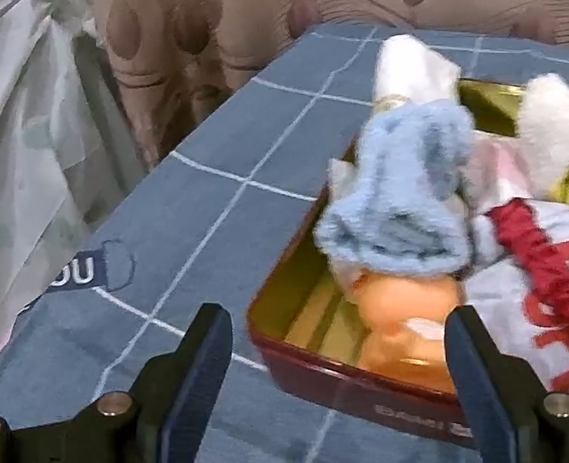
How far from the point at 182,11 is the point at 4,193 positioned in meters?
0.38

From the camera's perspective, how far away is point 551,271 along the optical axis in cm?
17.3

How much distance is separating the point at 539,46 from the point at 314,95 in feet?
0.82

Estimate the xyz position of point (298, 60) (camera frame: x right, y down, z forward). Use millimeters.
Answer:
(12, -180, 466)

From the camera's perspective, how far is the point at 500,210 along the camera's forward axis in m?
0.20

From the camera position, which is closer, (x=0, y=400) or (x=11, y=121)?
(x=0, y=400)

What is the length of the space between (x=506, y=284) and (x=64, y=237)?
0.64m

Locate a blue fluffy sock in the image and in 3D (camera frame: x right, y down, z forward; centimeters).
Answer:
(406,196), at (4.9, -1.4, 18.4)

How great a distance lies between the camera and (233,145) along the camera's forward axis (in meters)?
0.38

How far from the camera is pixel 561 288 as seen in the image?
6.47 inches

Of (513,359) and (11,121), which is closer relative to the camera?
(513,359)

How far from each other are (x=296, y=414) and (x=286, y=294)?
60 millimetres

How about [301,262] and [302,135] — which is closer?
[301,262]

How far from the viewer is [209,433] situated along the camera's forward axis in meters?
0.22

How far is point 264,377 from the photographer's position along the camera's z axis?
234mm

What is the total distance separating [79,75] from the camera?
0.65 m

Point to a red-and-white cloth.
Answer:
[564,279]

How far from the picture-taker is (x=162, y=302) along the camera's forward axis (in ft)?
0.93

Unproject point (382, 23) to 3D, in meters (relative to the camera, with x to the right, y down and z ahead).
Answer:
(0.115, -0.248, 0.508)

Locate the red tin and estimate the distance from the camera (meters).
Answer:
(391, 404), 0.180 meters
